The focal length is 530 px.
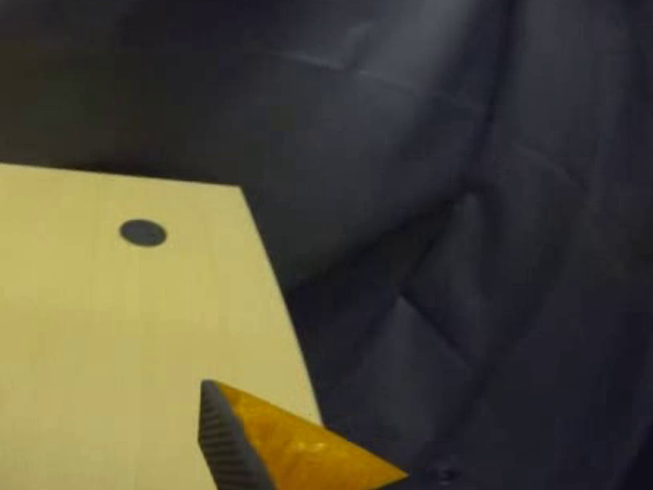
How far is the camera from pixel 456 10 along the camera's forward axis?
670mm

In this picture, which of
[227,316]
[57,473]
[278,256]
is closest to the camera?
[57,473]

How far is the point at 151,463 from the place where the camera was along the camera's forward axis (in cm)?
30.9

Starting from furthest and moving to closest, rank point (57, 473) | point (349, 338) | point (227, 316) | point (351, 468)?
point (349, 338) → point (227, 316) → point (57, 473) → point (351, 468)

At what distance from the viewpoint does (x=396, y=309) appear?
3.230 ft

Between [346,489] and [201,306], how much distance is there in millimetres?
388

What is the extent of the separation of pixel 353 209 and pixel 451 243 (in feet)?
0.743

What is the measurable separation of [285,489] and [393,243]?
2.580 feet

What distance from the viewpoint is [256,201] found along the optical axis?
732mm

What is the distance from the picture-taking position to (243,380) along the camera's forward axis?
0.403 metres

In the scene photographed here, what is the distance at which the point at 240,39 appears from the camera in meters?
0.582

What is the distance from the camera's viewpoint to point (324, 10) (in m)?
0.601

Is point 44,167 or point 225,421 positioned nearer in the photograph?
point 225,421

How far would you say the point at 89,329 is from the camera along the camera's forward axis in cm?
39.5

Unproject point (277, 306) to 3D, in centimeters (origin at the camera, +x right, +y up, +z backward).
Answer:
(-4.6, -6.7, -49.9)

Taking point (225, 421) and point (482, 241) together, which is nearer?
point (225, 421)

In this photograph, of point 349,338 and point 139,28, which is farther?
point 349,338

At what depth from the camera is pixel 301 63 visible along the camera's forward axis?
630 millimetres

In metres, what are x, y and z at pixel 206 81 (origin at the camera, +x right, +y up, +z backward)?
(-0.142, 0.231, -0.600)

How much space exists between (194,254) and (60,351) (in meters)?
0.202

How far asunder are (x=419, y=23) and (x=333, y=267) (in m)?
0.448

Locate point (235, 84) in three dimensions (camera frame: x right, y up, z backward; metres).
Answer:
(-0.108, 0.229, -0.616)

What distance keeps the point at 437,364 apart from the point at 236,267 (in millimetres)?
558
